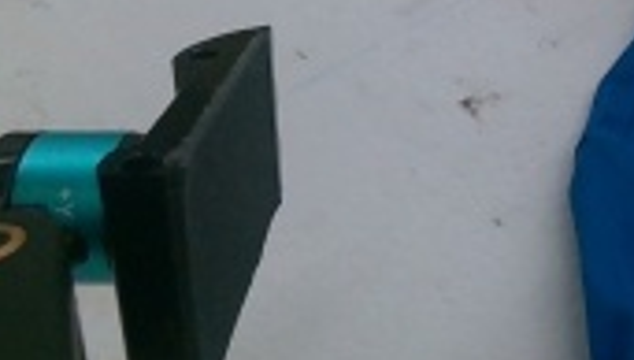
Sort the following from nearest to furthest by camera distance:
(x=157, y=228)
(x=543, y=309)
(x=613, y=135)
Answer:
(x=157, y=228) → (x=543, y=309) → (x=613, y=135)

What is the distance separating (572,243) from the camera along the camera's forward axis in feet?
0.675

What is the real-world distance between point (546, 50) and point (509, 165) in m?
0.053

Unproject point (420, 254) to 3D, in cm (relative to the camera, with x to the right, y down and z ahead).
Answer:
(2.7, 1.9, 20.7)

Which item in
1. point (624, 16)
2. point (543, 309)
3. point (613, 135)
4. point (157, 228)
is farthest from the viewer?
point (624, 16)

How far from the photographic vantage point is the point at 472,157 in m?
0.227

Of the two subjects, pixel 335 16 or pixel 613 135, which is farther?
pixel 335 16

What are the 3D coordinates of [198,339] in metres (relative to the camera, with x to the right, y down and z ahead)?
(-0.011, 0.015, 0.082)

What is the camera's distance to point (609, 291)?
187 mm

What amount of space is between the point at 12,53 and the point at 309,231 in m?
0.122

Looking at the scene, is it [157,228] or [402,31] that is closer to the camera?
[157,228]

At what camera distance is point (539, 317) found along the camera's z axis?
0.193 m

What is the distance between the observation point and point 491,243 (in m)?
0.207

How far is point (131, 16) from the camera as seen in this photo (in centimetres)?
27.8

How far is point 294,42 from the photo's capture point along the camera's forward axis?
264 millimetres

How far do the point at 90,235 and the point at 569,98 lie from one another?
0.189 meters

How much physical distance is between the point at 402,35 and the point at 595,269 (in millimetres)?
107

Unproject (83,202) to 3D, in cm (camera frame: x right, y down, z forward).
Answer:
(-2.2, 0.2, 8.3)

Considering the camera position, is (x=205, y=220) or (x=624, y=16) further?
(x=624, y=16)

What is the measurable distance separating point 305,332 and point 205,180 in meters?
0.118

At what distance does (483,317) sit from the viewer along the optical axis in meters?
0.194

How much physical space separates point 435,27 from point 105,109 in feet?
0.352

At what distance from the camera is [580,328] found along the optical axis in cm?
19.0
